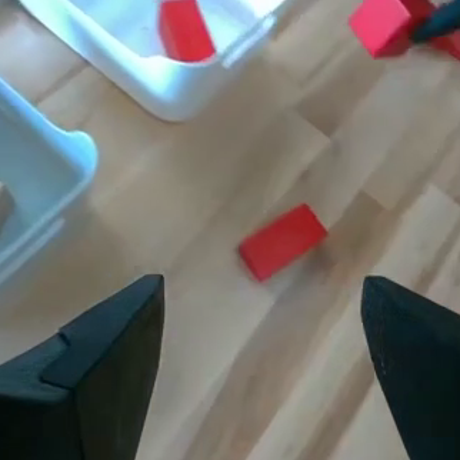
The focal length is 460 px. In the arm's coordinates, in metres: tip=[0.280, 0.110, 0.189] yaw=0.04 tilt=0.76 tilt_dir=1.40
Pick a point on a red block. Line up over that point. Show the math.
Red block: pixel (287, 237)
Where the gripper would land: (183, 370)
Gap right in the picture ≈ 0.069 m
Gap up in the picture ≈ 0.090 m
Picture right, in the arm's axes = (cos(yaw), sin(yaw)) = (cos(0.04), sin(0.04)) = (0.999, 0.040)
Picture up, in the arm's axes = (-sin(yaw), cos(yaw)) = (-0.040, 0.999)
Move = gap right × picture right + gap up × picture up = 0.069 × (0.999, 0.040) + 0.090 × (-0.040, 0.999) = (0.065, 0.093) m
Goal = tip + move = (0.280, 0.110) + (0.065, 0.093) = (0.345, 0.203) m
Length of the move = √(0.065² + 0.093²) = 0.113 m
Lined up already (within 0.02 m)? 0.113 ≥ 0.02, so no
